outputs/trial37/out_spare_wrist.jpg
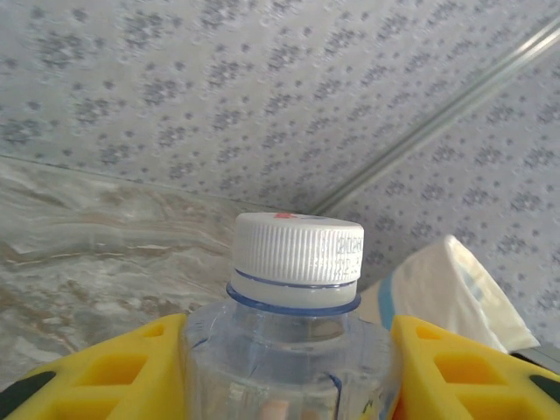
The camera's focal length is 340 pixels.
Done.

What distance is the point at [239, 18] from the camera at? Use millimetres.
405 mm.

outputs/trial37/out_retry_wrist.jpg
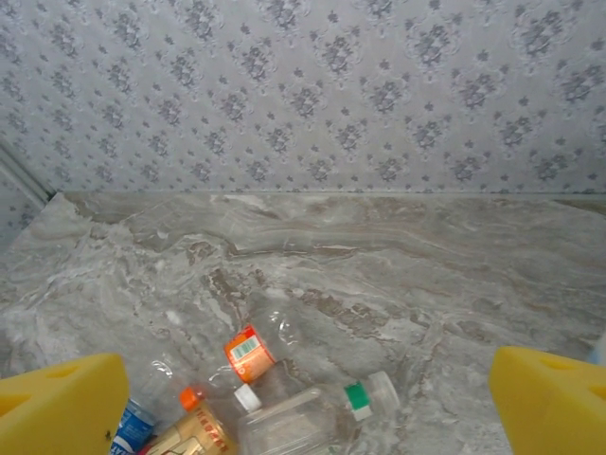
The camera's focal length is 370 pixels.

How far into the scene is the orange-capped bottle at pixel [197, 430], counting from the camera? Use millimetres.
364 mm.

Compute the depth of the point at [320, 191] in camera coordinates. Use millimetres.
649 mm.

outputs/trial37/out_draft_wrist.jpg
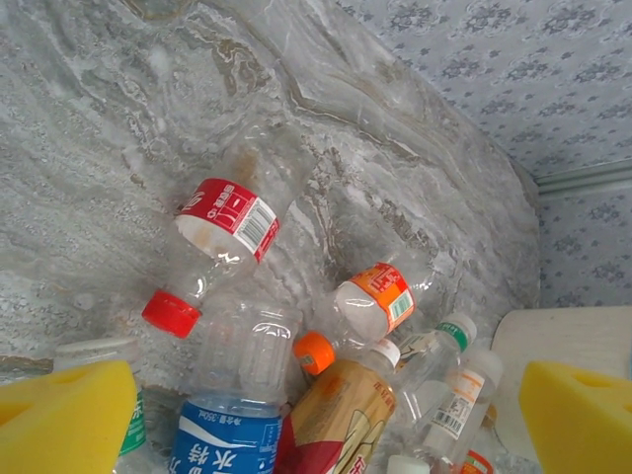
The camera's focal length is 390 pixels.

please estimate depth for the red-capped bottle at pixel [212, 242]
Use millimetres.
236 mm.

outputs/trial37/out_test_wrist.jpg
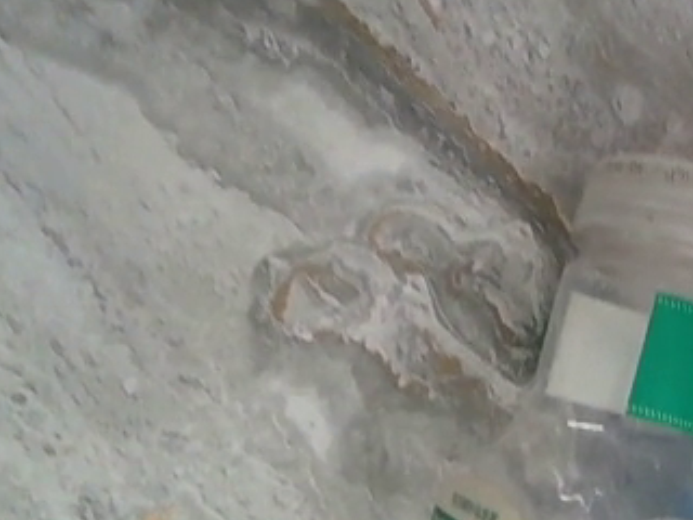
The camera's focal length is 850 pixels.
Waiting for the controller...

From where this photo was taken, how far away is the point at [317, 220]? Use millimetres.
192 mm.

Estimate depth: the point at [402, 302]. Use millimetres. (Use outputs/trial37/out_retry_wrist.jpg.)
480 mm.

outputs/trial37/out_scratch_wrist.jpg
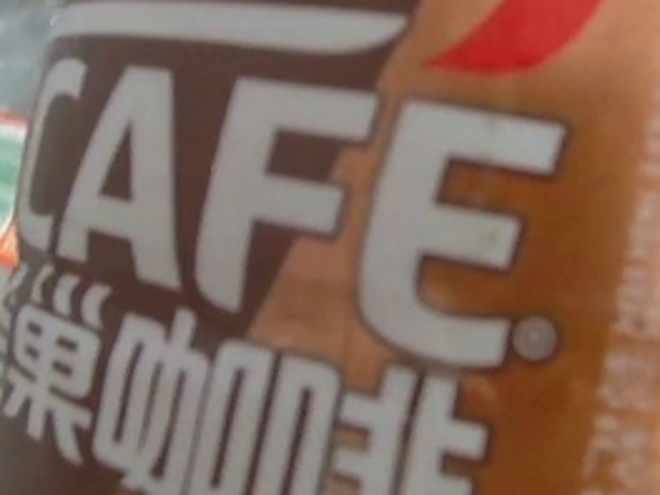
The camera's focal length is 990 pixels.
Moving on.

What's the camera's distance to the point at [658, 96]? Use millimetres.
46 mm.

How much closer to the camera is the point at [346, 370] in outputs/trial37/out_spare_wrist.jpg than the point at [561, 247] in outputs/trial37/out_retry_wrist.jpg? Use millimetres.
416 mm.

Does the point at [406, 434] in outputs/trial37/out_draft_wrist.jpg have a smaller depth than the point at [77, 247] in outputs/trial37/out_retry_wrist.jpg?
Yes.

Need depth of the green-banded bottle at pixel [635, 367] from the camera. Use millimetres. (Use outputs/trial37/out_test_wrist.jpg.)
172 mm.

